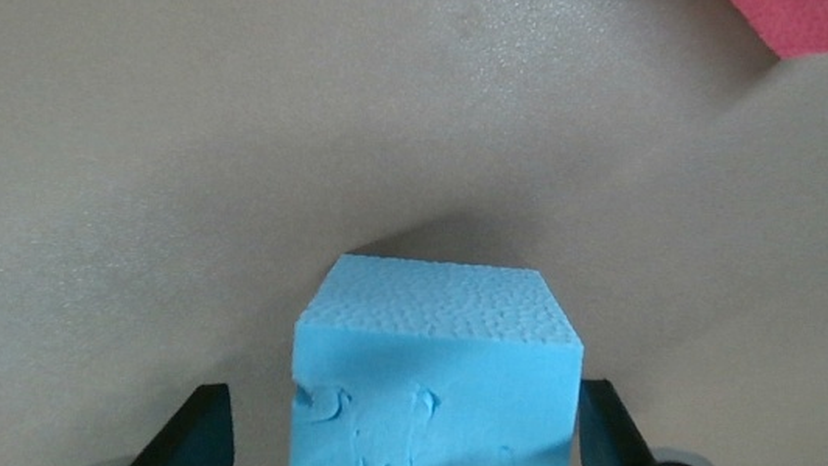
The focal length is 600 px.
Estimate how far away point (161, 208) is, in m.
0.178
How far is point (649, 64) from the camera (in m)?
0.177
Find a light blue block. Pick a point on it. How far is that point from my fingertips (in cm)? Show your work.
Where the fingertips would meet: pixel (405, 393), depth ≈ 16.4 cm
Light blue block: pixel (436, 370), depth ≈ 12.3 cm
Ahead = object depth − fingertip depth = 12.3 − 16.4 = -4.1 cm
Right of the fingertips ≈ 0.9 cm
Down from the fingertips ≈ -2.0 cm
Total distance = √(ahead² + right² + down²) = √((-4.1)² + 0.9² + (-2.0)²) = 4.6 cm
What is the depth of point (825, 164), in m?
0.181
